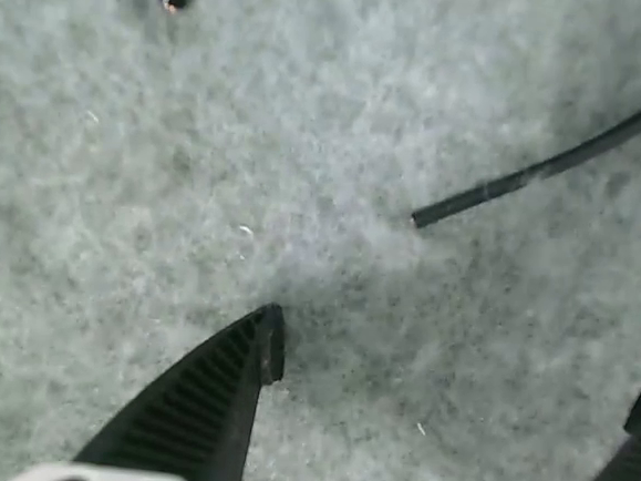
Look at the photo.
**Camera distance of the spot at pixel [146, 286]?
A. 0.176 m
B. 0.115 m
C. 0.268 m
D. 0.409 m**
B

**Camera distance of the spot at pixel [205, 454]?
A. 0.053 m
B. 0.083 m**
B

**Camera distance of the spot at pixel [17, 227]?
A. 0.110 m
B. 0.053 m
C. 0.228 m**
A

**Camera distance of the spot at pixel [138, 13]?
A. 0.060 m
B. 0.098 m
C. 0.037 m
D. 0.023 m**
B

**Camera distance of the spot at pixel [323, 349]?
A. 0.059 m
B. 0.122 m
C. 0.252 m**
B

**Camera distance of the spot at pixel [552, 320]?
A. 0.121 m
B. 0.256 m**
A

